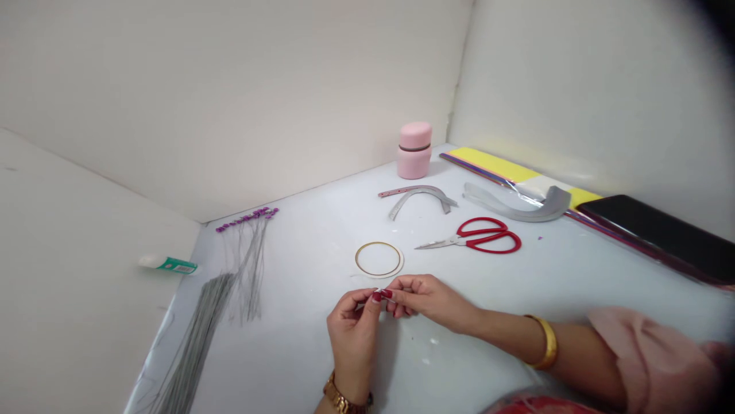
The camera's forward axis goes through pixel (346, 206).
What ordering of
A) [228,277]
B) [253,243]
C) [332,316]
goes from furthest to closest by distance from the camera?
[253,243]
[228,277]
[332,316]

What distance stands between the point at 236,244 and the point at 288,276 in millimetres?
184

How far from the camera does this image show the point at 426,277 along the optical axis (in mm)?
243

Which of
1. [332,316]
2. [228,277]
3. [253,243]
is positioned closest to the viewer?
[332,316]

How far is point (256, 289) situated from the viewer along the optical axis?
1.099ft

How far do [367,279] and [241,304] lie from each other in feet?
0.767

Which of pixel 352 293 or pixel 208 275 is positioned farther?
pixel 208 275

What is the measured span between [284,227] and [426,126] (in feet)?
1.418

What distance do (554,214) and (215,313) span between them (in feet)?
2.156

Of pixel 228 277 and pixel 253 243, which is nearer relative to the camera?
pixel 228 277

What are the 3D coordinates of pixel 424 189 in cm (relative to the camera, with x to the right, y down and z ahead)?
(19.1, -5.6, 43.6)

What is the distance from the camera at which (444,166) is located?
48.4cm

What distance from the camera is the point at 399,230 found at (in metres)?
0.374

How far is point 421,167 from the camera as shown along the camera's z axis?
44.7cm

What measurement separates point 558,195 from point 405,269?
1.121ft

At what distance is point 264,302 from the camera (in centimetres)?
31.5

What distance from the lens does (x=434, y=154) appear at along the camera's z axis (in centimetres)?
54.0

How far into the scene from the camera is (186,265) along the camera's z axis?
36.3 cm

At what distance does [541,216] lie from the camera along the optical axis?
1.078 ft

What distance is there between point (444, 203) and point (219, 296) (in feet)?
1.696

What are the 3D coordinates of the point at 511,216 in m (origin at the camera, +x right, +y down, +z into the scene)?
(0.316, 0.022, 0.339)

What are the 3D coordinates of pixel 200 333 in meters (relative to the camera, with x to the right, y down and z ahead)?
(-0.242, 0.280, 0.297)
